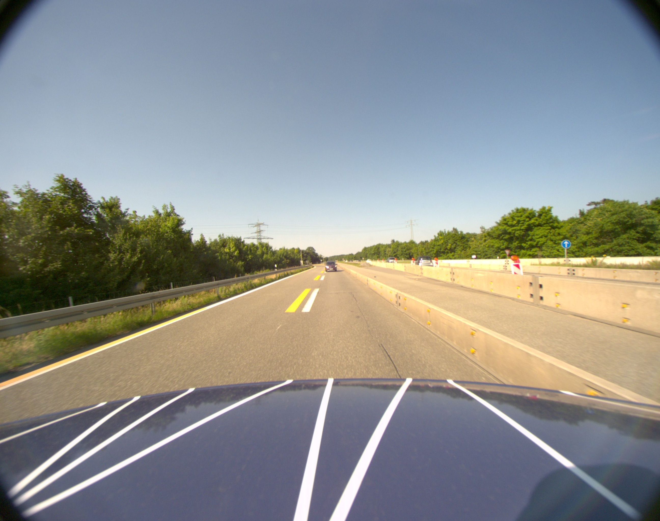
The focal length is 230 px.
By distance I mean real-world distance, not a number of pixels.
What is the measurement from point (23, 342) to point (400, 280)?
646 inches

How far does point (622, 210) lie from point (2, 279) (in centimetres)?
4716

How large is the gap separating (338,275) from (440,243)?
137 ft

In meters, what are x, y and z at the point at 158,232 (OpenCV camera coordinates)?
(-10.61, -1.86, 14.22)

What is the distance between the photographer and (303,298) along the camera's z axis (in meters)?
10.4

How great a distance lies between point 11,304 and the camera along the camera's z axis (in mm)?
6426

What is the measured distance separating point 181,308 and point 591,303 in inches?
458

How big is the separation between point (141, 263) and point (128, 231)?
303cm

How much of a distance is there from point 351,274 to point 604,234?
3282 centimetres

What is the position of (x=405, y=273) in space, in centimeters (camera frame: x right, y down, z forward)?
(758, 102, 2363)

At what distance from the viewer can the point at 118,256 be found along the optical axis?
10429mm

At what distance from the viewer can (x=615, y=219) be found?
27.2 metres

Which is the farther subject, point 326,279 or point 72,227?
point 326,279

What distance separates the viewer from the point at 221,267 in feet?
65.6

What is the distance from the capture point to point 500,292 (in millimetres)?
8447

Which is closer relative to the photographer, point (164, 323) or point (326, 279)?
point (164, 323)

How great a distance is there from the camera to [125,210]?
40.5ft

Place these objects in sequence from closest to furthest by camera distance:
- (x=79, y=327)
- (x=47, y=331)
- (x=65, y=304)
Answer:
1. (x=47, y=331)
2. (x=79, y=327)
3. (x=65, y=304)

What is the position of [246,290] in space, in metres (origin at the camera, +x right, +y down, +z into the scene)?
(-4.89, 1.57, 13.39)

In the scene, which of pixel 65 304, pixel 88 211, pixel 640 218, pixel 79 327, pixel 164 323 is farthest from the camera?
pixel 640 218

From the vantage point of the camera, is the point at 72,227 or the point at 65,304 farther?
the point at 72,227

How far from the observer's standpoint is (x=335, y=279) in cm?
2019

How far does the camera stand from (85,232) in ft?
33.5
